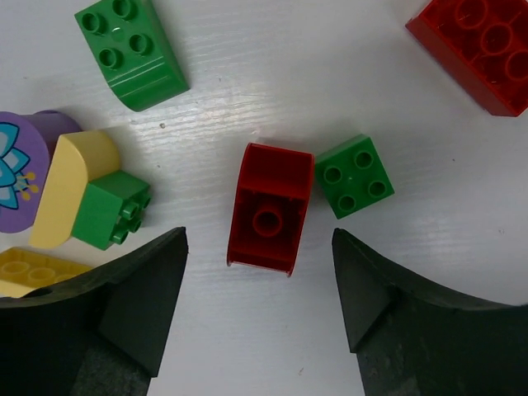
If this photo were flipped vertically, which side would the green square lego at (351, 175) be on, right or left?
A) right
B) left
A

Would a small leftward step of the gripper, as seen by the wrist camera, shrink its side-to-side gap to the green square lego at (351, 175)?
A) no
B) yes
A

